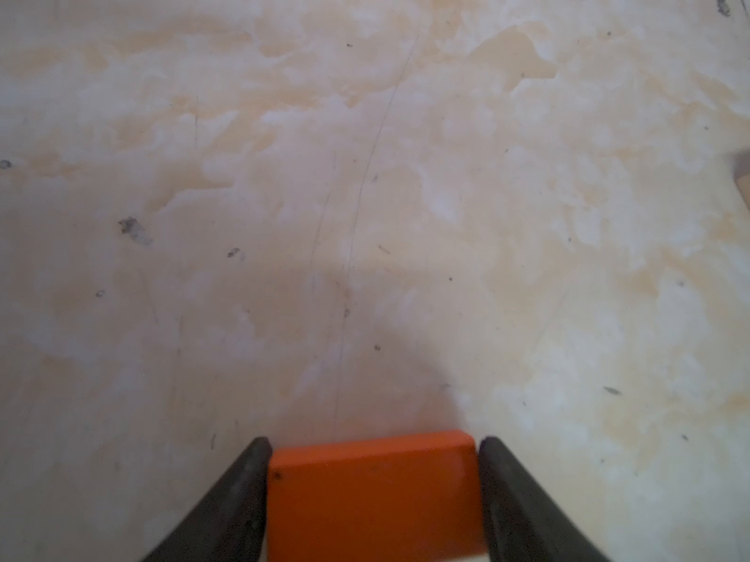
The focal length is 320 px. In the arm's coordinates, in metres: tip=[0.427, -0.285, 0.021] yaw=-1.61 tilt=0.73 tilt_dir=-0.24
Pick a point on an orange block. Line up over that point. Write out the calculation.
Orange block: pixel (373, 500)
Where the gripper would land: (373, 456)
Offset right in the image ≈ -0.001 m
Offset up in the image ≈ -0.009 m
Image right, in the arm's axes = (cos(yaw), sin(yaw)) = (cos(-1.61), sin(-1.61)) = (-0.039, -0.999)
Image up, in the arm's axes = (-sin(yaw), cos(yaw)) = (0.999, -0.039)
Move = offset right × image right + offset up × image up = -0.001 × (-0.039, -0.999) + (-0.009) × (0.999, -0.039) = (-0.009, 0.001) m
Goal = tip + move = (0.427, -0.285) + (-0.009, 0.001) = (0.418, -0.284) m
Length of the move = √((-0.009)² + 0.001²) = 0.009 m
Lined up already (within 0.02 m)? 0.009 < 0.02, so yes
